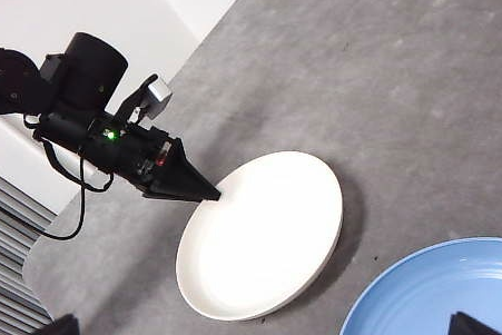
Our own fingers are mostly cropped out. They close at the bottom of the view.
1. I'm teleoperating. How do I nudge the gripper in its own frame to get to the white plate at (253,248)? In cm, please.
It's 1.1 cm to the left, 15.9 cm down and 37.5 cm forward.
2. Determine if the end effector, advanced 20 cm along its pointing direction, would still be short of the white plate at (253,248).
yes
